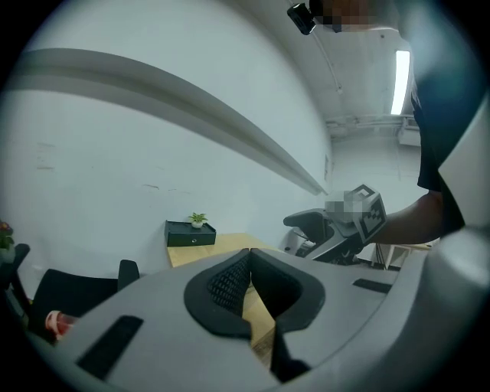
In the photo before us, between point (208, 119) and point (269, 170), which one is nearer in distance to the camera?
point (208, 119)

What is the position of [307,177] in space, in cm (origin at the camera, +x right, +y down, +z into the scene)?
(90.2, -26.5, 160.1)

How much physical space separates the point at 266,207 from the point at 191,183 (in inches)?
29.00

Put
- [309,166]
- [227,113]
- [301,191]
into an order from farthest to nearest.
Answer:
[301,191], [309,166], [227,113]

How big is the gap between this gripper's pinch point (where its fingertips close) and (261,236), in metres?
1.064

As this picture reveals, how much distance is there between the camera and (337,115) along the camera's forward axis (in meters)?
1.865

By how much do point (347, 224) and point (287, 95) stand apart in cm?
135.2

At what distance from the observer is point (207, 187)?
2.237 ft

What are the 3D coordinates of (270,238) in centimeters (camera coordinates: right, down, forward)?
(26.3, 47.5, 122.4)

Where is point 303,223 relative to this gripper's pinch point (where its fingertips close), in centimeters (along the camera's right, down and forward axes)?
(12.4, 1.3, 14.1)

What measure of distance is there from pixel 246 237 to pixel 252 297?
0.596m

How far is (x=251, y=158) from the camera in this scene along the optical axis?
90.1cm

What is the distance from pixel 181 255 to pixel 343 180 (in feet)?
11.531

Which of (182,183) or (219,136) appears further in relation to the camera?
(219,136)

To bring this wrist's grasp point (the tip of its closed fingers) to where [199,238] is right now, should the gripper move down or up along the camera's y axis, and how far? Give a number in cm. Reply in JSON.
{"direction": "down", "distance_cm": 16.2}

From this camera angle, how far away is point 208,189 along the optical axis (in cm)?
68.7

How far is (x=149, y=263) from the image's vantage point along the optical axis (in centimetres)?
46.7

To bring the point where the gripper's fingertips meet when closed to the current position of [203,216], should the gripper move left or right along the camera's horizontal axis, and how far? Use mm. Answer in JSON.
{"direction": "left", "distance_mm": 248}

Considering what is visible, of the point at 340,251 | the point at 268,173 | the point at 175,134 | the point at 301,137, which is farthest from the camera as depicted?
the point at 301,137

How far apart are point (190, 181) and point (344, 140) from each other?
3820mm

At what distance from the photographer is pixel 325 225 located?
0.687 feet

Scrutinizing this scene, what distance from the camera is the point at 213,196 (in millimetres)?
715

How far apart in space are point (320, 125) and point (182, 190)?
2.524 m

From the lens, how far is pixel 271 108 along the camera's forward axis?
777 millimetres

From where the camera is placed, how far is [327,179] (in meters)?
2.370

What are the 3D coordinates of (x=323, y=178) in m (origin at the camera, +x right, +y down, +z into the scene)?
(1.515, -0.337, 2.036)

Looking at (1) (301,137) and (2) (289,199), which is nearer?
(1) (301,137)
